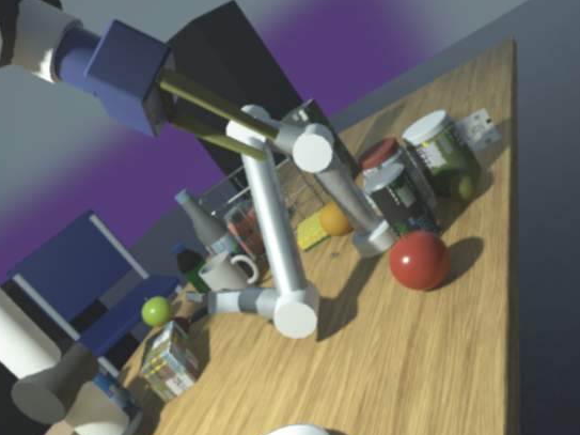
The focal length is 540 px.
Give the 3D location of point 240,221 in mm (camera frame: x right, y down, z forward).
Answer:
(-108, 9, 1215)

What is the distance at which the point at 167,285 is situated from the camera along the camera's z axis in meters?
2.150

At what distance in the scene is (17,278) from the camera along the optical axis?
223.9 cm

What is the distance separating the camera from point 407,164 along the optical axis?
33.44 inches

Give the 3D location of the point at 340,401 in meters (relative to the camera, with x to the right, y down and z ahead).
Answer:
(0.058, 0.212, 0.623)

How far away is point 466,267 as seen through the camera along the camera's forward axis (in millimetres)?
688

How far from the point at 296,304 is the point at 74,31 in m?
0.411

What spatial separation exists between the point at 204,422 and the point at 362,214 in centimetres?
39.1

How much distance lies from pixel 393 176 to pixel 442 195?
169 mm

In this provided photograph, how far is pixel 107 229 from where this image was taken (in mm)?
2420

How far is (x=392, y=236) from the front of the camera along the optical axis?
0.866m

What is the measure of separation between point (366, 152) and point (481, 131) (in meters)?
0.290

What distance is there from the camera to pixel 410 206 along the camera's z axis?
772 millimetres

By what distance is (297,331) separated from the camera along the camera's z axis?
0.742 metres
